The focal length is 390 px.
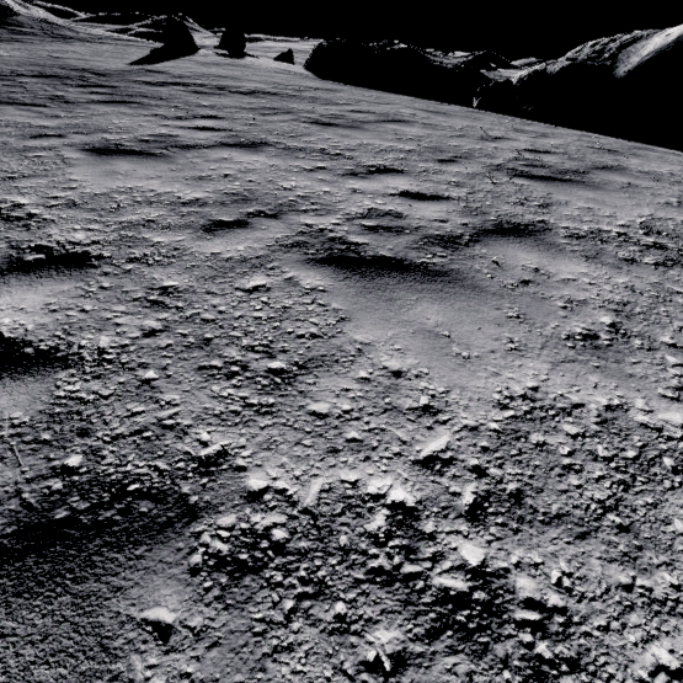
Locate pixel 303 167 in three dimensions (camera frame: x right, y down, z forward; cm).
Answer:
(-51, -229, 507)

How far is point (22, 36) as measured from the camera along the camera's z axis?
1680 cm

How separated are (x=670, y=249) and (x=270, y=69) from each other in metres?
16.1

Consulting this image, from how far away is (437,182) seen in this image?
16.6ft

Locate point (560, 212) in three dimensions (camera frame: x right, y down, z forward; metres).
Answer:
(2.47, -1.47, 4.52)

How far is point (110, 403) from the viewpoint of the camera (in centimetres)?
176

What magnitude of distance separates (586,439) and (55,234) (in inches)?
150

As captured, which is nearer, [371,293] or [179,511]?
[179,511]

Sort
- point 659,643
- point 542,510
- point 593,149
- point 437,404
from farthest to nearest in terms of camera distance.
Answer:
point 593,149 → point 437,404 → point 542,510 → point 659,643

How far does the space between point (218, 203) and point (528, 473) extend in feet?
11.4

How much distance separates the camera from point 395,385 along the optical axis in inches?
80.1

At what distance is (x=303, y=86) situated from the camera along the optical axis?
12066 mm

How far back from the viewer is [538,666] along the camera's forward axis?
119cm

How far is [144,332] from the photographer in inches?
85.4

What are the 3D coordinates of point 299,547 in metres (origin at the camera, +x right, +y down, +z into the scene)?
(-0.15, 0.70, 1.37)

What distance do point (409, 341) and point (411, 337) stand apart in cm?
4

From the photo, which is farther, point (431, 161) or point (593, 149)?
point (593, 149)

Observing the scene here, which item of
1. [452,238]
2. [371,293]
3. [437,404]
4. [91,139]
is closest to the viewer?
[437,404]

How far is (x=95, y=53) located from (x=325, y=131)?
1331 centimetres

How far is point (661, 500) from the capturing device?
5.49ft

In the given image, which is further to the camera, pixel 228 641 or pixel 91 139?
pixel 91 139

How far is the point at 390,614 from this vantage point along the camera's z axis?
1246 mm

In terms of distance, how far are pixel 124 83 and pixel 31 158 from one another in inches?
283
